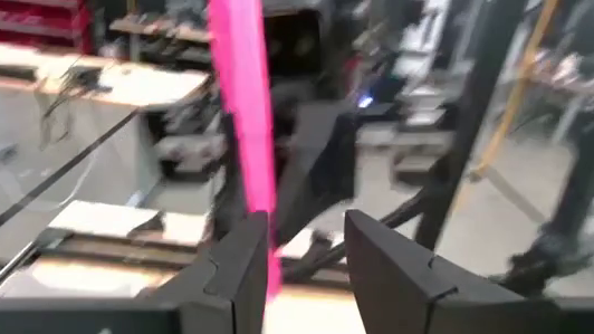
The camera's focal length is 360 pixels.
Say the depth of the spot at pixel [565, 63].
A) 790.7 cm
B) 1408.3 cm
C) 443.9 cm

C) 443.9 cm

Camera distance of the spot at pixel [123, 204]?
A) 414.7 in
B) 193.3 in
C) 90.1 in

C) 90.1 in

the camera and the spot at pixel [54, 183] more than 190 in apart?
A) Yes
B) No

B) No

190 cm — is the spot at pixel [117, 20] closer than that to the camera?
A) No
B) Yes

A) No

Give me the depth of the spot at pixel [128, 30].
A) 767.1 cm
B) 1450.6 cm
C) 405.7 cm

C) 405.7 cm

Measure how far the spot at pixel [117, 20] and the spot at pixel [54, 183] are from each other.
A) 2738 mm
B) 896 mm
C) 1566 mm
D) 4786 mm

A) 2738 mm

